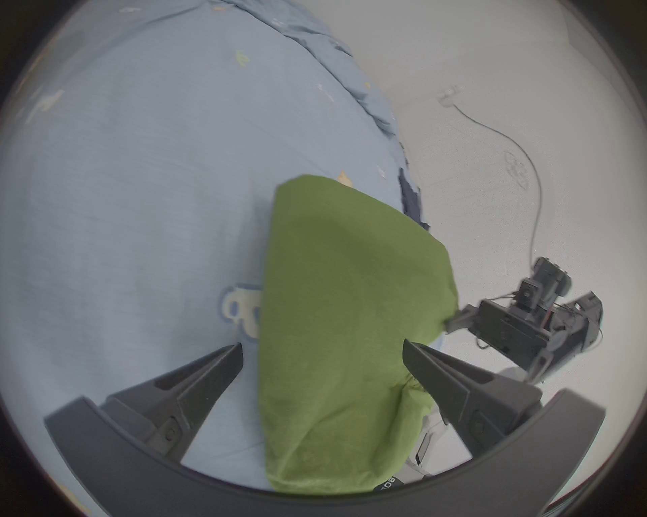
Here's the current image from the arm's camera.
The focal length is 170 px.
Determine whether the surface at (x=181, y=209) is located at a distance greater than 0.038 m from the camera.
yes
